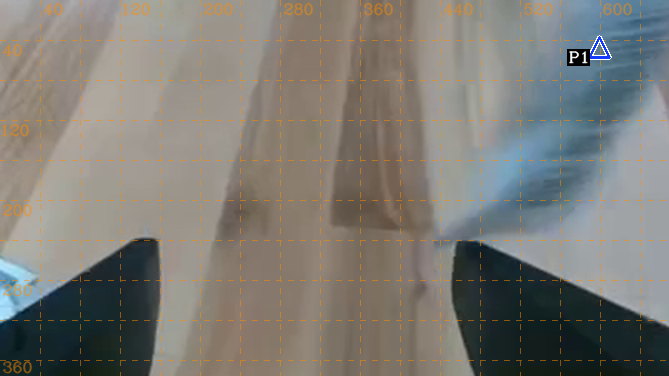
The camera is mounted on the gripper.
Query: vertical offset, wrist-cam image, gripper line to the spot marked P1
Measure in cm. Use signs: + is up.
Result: 3.7
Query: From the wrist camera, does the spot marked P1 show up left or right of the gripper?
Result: right
